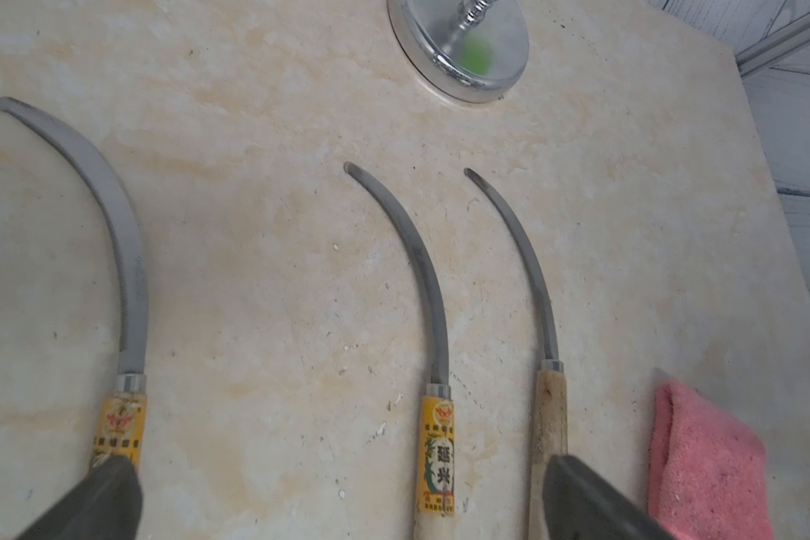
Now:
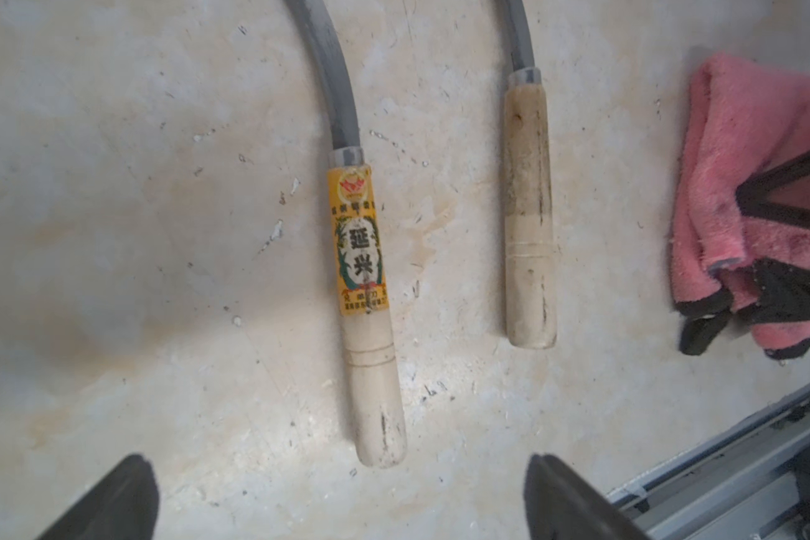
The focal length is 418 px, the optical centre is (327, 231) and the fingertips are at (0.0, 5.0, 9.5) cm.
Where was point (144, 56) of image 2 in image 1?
[328, 287]
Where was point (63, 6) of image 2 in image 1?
[293, 246]
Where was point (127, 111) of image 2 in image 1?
[310, 319]
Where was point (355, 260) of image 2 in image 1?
[438, 470]
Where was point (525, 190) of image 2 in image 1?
[551, 448]
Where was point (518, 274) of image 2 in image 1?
[541, 514]
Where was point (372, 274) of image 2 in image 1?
[448, 485]
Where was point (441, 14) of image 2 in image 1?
[502, 306]
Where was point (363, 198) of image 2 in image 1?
[449, 424]
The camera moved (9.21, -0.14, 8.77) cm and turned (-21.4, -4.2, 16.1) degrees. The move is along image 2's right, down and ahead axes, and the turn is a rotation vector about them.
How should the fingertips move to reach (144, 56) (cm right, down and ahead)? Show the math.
In image 1: (328, 287)
Lens distortion: small
With the camera's turn undone = (328, 287) rotated by (21.4, 4.2, -16.1) degrees = (352, 124)
Disparity in x = 352 - 144 = 208 px
Pixels from centre = 352 - 327 = 25 px
Depth = (focal length * move right - pixels from centre * move ahead) / disparity = (418 * 9.21 - 25 * 8.77) / 208 = (3849.78 - 219.25) / 208 = 3630.53 / 208 = 17.5 cm
Right of the camera ~ -7.7 cm
Down from the camera ~ -6.9 cm
Offset = (right, down, depth) - fingertips = (-7.7, -6.9, 17.5) - (0.0, 5.0, 9.5) = (-7.7, -11.9, 8.0) cm
Would the fingertips close on that exact spot? no
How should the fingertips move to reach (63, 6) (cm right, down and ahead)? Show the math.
In image 1: (293, 246)
Lens distortion: small
With the camera's turn undone = (293, 246) rotated by (21.4, 4.2, -16.1) degrees = (306, 92)
Disparity in x = 306 - 63 = 243 px
Pixels from centre = 306 - 327 = -21 px
Depth = (focal length * move right - pixels from centre * move ahead) / disparity = (418 * 9.21 - (-21) * 8.77) / 243 = (3849.78 - (-184.17)) / 243 = 4033.95 / 243 = 16.6 cm
Right of the camera ~ -10.5 cm
Down from the camera ~ -8.4 cm
Offset = (right, down, depth) - fingertips = (-10.5, -8.4, 16.6) - (0.0, 5.0, 9.5) = (-10.5, -13.4, 7.1) cm
Would the fingertips close on that exact spot? no
